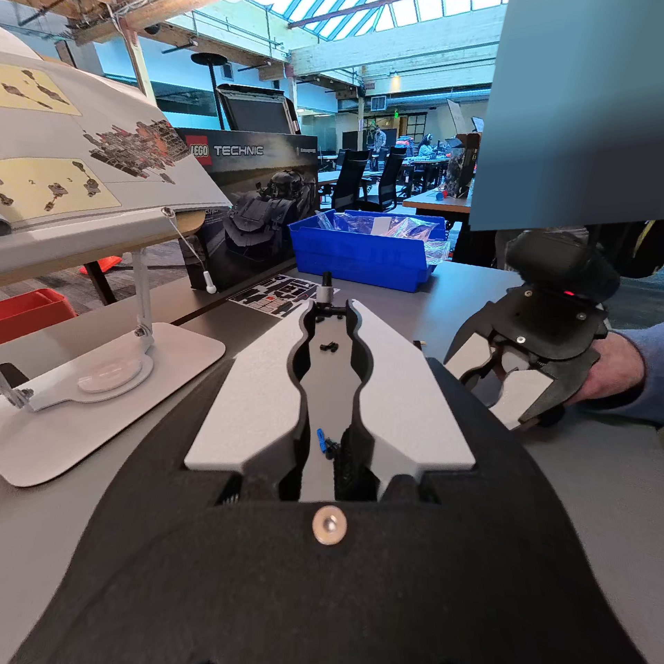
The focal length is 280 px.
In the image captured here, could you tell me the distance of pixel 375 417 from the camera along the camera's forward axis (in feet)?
0.241

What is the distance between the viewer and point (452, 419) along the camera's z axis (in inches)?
2.88

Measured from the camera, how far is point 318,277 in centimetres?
60.3

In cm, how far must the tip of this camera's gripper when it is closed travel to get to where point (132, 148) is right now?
34.3

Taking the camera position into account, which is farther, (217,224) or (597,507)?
(217,224)

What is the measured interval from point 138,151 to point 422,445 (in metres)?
0.424

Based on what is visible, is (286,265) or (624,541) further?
(286,265)

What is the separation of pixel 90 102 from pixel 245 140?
0.790 feet

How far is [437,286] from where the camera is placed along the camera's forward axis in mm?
561

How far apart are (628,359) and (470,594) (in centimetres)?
30.0

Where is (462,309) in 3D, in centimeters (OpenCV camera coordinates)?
(22.6, -3.9, 48.0)

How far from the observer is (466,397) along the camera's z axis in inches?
3.13

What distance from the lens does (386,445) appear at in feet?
0.218

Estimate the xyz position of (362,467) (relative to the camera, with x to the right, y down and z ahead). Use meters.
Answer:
(0.025, 0.111, 0.228)

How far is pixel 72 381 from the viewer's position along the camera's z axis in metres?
0.321

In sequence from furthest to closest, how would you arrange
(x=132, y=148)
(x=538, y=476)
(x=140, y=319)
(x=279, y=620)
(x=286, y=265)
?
(x=286, y=265) → (x=140, y=319) → (x=132, y=148) → (x=538, y=476) → (x=279, y=620)

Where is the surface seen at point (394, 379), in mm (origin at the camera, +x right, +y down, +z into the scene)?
(19, 15, 86)

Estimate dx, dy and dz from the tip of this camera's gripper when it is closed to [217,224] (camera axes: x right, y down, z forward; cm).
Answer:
(-20.6, -17.7, 34.6)

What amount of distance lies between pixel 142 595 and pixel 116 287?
9.948ft

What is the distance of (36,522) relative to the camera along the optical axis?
0.207 metres

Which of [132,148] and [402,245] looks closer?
[132,148]

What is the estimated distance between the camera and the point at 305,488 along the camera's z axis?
22.7cm

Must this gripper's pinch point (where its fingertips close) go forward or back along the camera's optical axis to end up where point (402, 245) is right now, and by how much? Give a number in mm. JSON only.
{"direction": "forward", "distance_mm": 333}

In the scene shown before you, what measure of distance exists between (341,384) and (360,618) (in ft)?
0.947

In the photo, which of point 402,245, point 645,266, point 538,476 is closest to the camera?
point 538,476

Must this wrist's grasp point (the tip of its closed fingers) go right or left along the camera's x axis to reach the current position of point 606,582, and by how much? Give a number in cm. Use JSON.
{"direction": "right", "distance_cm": 17.3}

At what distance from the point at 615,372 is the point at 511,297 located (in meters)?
0.102
